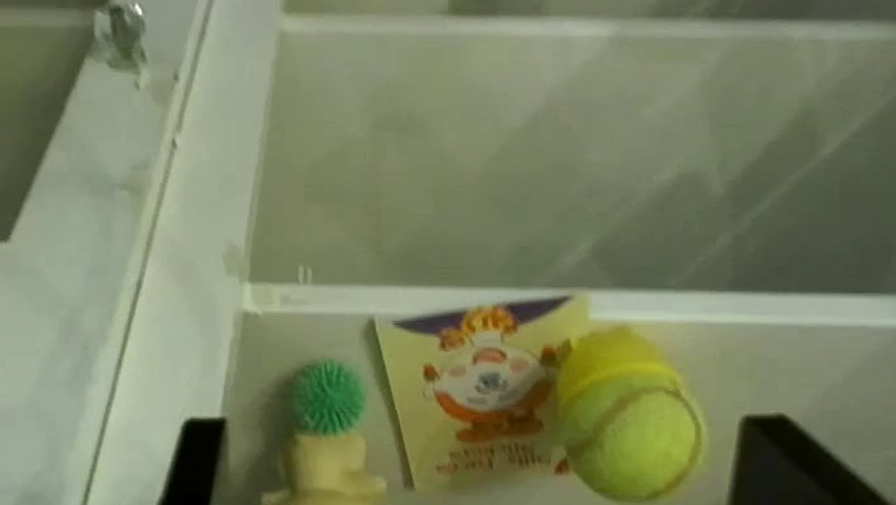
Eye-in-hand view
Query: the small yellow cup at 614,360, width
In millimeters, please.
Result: Probably around 63 mm.
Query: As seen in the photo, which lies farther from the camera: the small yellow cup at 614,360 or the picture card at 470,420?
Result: Probably the picture card.
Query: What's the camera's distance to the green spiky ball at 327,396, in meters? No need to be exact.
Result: 0.47 m, roughly.
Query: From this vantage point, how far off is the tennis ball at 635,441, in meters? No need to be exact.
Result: About 0.41 m.
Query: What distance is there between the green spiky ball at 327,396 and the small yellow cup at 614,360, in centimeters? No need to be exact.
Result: Around 14 cm, point to point.
